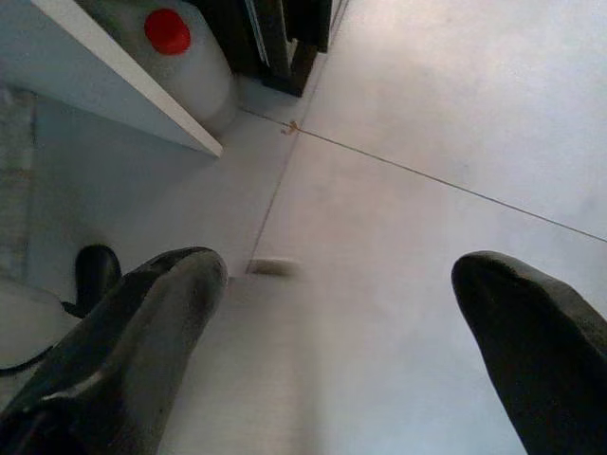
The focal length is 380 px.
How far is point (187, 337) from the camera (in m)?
0.08
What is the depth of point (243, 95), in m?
0.62
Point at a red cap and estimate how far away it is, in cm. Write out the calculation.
Position in the image: (167, 32)
Opposite edges: (151, 43), (183, 21)
Size in pixels = √((183 - 151)² + (43 - 21)²) = 39 px
Real size ≈ 3.7 cm
Depth = focal length · real size / size in pixels = 380 · 3.7 / 39 = 36.1 cm
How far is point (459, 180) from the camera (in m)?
0.61
